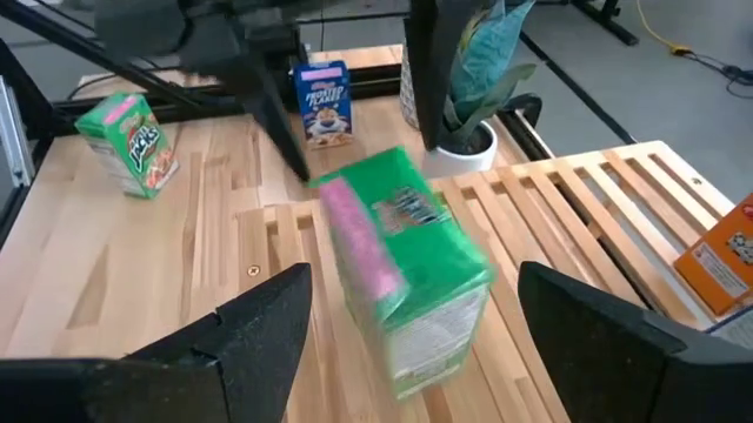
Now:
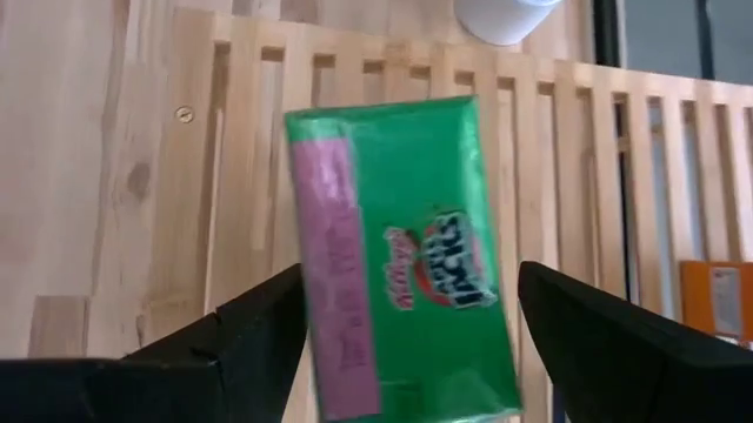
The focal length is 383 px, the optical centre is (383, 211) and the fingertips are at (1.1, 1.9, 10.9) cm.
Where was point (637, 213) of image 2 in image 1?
[615, 243]
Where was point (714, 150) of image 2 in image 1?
[646, 186]
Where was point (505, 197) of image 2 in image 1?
[498, 254]
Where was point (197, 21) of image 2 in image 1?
[253, 216]
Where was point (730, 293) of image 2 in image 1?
[717, 263]
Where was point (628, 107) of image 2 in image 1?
[564, 180]
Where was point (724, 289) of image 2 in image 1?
[711, 263]
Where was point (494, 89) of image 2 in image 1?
[463, 200]
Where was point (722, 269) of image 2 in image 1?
[698, 248]
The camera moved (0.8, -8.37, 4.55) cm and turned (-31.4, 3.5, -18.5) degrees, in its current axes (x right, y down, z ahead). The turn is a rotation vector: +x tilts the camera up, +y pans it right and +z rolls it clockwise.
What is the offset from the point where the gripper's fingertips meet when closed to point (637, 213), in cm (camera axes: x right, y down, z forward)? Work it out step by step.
In image 1: (615, 243)
Lens distortion: small
With the camera's turn undone = (615, 243) rotated by (31.4, -3.5, 18.5) degrees = (608, 101)
Disparity in y = 101 - 213 = -112 px
Pixels from centre = 101 - 211 = -110 px
Depth = (focal length * move down - pixels from centre * move ahead) / disparity = (383 * (-8.37) - (-110) * 4.55) / (-112) = (-3205.71 - (-500.5)) / (-112) = -2705.21 / (-112) = 24.2 cm
Right of the camera: about 16.2 cm
Down from the camera: about 0.1 cm
From the fingertips = (right, down, depth) - fingertips = (16.2, 0.1, 24.2) - (1.1, 1.9, 10.9) = (15.1, -1.8, 13.3) cm
Would closing now pinch that exact spot? no
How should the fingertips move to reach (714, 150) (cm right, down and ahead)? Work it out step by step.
In image 1: (646, 186)
Lens distortion: small
With the camera's turn undone = (646, 186) rotated by (31.4, -3.5, 18.5) degrees = (675, 53)
Disparity in y = 53 - 150 = -97 px
Pixels from centre = 53 - 211 = -158 px
Depth = (focal length * move down - pixels from centre * move ahead) / disparity = (383 * (-8.37) - (-158) * 4.55) / (-97) = (-3205.71 - (-718.9)) / (-97) = -2486.81 / (-97) = 25.6 cm
Right of the camera: about 22.4 cm
Down from the camera: about -4.1 cm
From the fingertips = (right, down, depth) - fingertips = (22.4, -4.1, 25.6) - (1.1, 1.9, 10.9) = (21.3, -6.0, 14.7) cm
Would closing now pinch that exact spot? no
